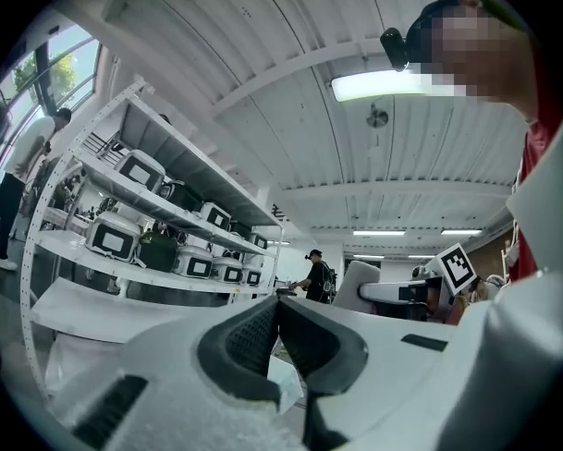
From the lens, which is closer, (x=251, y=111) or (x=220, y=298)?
(x=251, y=111)

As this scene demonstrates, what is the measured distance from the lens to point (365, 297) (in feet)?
0.612

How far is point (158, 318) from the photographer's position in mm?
721

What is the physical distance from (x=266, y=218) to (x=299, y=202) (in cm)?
178.0

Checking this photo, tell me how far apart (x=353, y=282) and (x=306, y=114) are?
1831mm

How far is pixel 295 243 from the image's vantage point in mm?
5709

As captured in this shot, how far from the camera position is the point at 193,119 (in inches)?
48.78

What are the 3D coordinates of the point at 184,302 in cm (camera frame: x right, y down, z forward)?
(-233.2, 187.0, 266.3)

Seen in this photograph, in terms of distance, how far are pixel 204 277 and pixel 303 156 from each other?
2054 millimetres

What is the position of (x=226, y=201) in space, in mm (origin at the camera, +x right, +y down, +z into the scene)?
(-627, -270, 1497)

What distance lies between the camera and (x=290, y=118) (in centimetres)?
146.8

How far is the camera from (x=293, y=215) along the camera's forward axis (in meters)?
3.601

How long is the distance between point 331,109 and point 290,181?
1.527 m

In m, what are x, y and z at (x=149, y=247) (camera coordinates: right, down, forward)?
(-0.858, 0.139, 0.686)

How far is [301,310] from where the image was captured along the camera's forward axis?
0.084 m

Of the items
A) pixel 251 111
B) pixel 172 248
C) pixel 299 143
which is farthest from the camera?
pixel 299 143

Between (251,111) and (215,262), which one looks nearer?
(215,262)

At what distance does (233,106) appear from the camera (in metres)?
1.366

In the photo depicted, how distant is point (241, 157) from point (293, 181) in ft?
3.622

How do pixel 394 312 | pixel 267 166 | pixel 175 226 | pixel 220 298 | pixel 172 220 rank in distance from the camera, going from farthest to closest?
1. pixel 220 298
2. pixel 267 166
3. pixel 175 226
4. pixel 172 220
5. pixel 394 312

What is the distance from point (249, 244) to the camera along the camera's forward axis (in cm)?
128.4

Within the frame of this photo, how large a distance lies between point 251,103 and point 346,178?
184.6cm

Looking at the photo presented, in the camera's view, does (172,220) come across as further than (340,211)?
No
